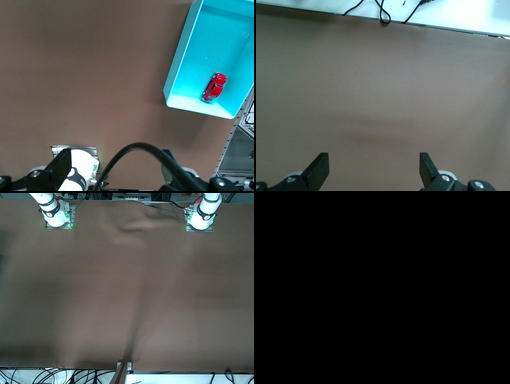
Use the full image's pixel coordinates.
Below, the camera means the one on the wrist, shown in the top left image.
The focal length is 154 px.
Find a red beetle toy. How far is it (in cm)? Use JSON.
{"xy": [214, 86], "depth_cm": 49.5}
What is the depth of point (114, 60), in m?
0.490
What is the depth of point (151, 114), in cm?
58.2
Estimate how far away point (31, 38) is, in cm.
45.2
